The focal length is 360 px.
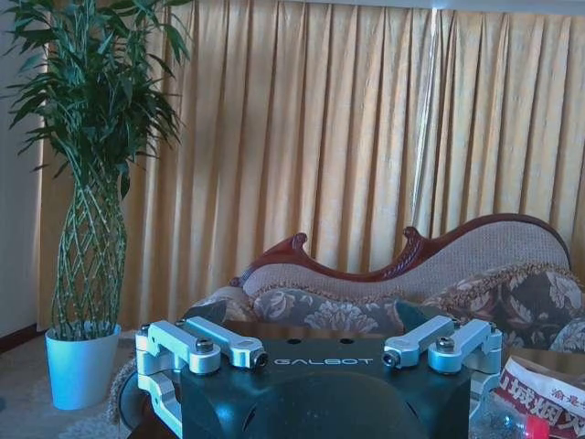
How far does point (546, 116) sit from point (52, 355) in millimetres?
3094

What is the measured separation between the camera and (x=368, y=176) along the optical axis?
2.341 metres

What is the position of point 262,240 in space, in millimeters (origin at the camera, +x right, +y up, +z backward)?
(-209, -106, -2421)

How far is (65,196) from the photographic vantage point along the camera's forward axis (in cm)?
239.7

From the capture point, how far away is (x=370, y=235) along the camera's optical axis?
7.786ft

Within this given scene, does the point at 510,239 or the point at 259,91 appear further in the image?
the point at 259,91

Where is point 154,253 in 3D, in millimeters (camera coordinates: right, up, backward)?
(-940, -198, -2412)

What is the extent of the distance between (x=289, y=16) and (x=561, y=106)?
1847 millimetres

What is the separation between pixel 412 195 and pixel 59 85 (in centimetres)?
199.7

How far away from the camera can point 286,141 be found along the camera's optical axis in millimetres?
2364

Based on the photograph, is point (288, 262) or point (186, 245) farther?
point (186, 245)

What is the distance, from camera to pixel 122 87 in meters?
1.518

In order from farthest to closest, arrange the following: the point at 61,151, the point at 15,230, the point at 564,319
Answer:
the point at 15,230, the point at 61,151, the point at 564,319

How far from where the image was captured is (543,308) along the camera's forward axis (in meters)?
1.500

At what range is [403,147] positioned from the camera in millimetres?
2313

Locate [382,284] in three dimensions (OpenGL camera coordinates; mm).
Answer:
(437, -299, -1777)

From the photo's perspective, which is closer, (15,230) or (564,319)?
(564,319)

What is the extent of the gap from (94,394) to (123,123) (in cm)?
130.6

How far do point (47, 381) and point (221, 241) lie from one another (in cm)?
122.1

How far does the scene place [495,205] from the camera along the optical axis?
2.348 m

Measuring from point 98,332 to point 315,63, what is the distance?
2.011 m

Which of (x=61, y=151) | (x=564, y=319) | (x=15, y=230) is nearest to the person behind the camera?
(x=564, y=319)

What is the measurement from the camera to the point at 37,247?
2.426 m
